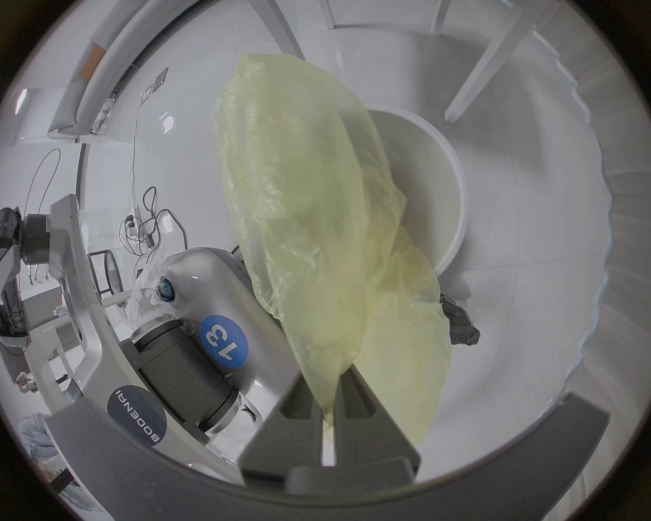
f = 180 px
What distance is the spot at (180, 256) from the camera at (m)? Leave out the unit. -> 0.268
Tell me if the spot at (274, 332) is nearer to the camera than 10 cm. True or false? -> false
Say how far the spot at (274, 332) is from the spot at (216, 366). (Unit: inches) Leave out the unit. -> 5.6
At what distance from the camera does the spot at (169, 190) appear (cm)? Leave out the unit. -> 53.9
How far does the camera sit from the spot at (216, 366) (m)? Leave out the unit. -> 0.261
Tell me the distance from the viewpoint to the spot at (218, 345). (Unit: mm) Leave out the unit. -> 251
